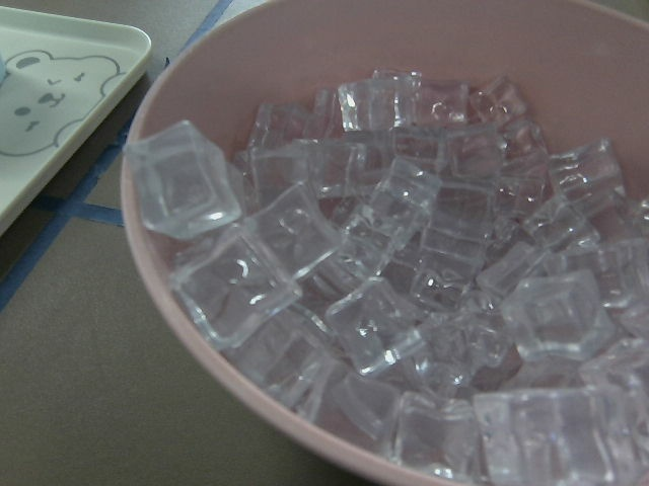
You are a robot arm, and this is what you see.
The camera is separated from the spot at pixel x=132, y=414 by 0.183 metres.
The spot at pixel x=299, y=207 appears at a camera distance of 0.151 metres.
The estimated distance from the spot at pixel x=142, y=388 to the spot at pixel x=132, y=414 is 0.011 metres.
The spot at pixel x=88, y=98 sits 0.299 metres from the camera.
The segment joining the spot at pixel x=299, y=207 and the spot at pixel x=88, y=98 has a length of 0.221 metres.
